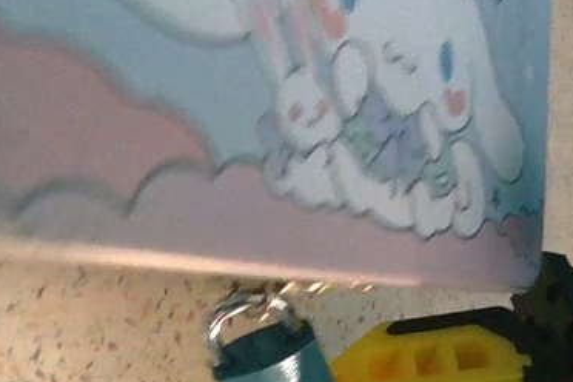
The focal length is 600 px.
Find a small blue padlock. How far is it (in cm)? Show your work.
Location: (276, 375)
Edge pixels: (214, 379), (315, 332)
Span in pixels = √((315 − 214)² + (379 − 332)²) = 111 px
Physical span ≈ 2.4 cm
Distance from the camera = focal length × physical span / span in pixels = 600 × 2.4 / 111 = 13.0 cm
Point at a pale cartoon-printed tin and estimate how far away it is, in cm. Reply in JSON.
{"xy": [199, 79], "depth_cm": 7.7}
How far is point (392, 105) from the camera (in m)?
0.108
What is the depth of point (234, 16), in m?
0.081
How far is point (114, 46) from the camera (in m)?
0.068
